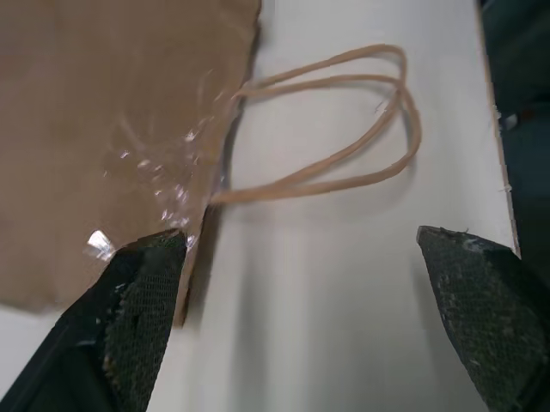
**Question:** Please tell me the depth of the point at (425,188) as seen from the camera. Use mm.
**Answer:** I'd say 134 millimetres.

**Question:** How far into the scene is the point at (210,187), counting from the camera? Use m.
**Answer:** It's about 0.174 metres away.

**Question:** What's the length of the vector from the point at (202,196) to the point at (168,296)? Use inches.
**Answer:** I get 3.6 inches.

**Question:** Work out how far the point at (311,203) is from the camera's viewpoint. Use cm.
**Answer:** 15.2 centimetres.

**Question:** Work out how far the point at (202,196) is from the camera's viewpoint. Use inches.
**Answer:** Looks like 6.8 inches.

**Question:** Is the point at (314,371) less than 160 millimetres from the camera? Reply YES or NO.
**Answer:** YES

